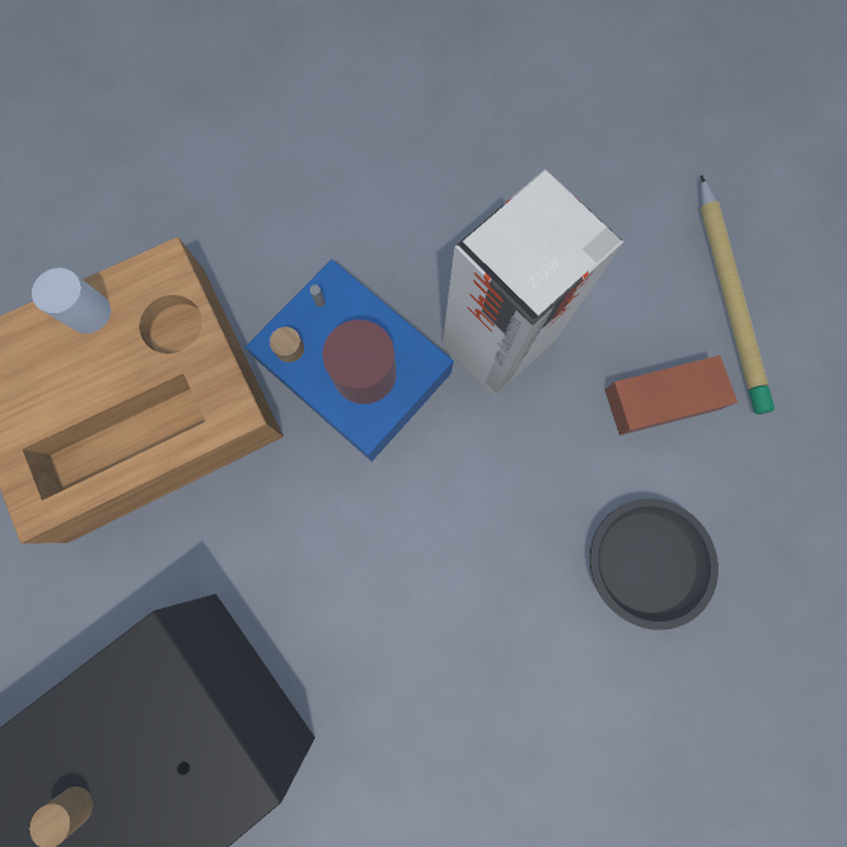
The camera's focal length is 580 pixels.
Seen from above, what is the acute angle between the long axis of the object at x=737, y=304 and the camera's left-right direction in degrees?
Roughly 82 degrees
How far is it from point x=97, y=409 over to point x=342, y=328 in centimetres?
Roughly 11.2 cm
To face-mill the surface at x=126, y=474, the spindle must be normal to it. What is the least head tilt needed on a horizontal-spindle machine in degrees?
Roughly 90 degrees
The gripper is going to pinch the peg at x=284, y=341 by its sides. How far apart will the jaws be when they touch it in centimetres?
Roughly 1.3 cm
